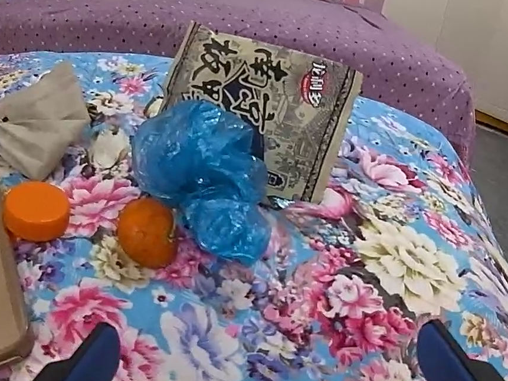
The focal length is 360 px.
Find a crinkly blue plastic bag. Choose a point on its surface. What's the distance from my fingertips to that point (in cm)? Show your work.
Where the fingertips would meet: pixel (269, 317), depth ≈ 12.9 cm
Crinkly blue plastic bag: pixel (194, 160), depth ≈ 16.5 cm
Ahead = object depth − fingertip depth = 16.5 − 12.9 = 3.6 cm
Right of the fingertips ≈ -3.4 cm
Down from the fingertips ≈ -6.3 cm
Total distance = √(ahead² + right² + down²) = √(3.6² + (-3.4)² + (-6.3)²) = 8.0 cm
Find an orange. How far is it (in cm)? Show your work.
Location: (146, 222)
Edge pixels: (147, 197), (147, 267)
Apparent span = 267 − 197 = 70 px
True span ≈ 3.5 cm
Depth = focal length × true span / apparent span = 360 × 3.5 / 70 = 18.0 cm
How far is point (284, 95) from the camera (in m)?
0.210
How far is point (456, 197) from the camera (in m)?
0.270
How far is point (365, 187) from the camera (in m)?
0.254
